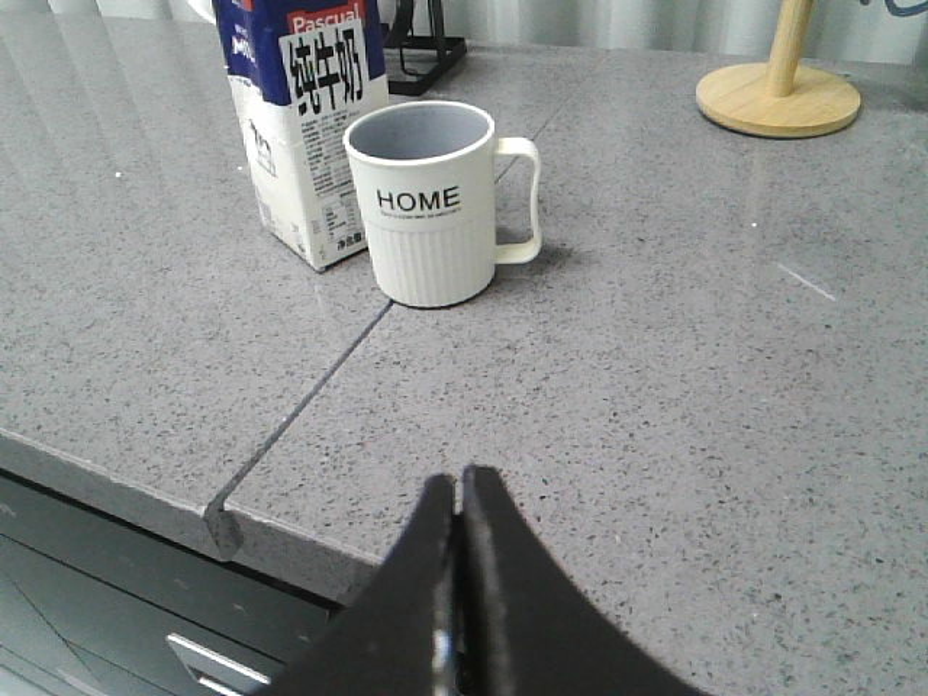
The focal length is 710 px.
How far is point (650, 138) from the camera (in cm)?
57.5
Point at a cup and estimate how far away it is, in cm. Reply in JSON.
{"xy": [432, 253], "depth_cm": 39.6}
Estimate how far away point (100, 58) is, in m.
0.855
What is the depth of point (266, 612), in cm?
40.7
